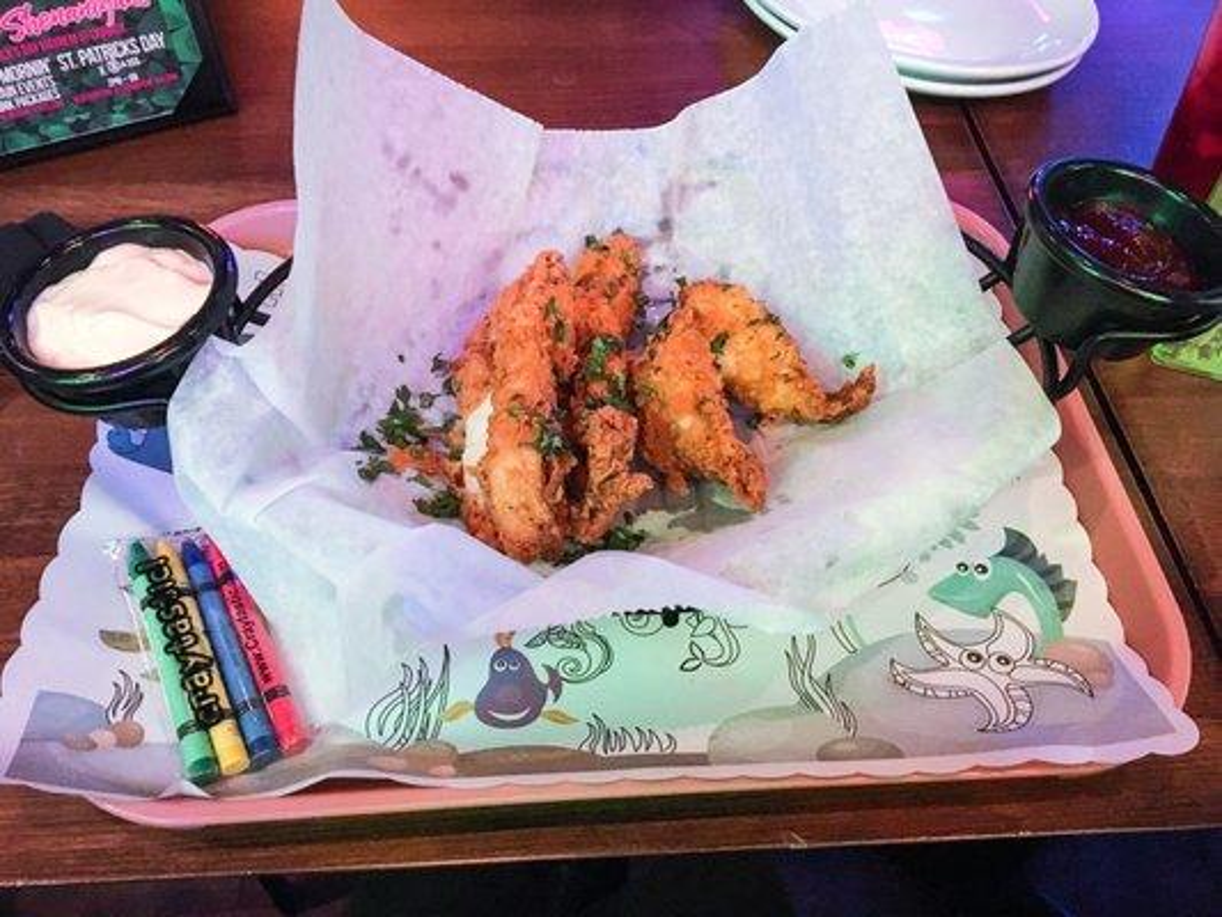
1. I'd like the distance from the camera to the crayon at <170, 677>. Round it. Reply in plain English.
Close to 23 inches.
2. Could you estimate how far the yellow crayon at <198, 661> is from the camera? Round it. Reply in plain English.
About 23 inches from the camera.
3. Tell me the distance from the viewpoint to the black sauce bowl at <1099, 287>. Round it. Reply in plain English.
Looks like 24 inches.
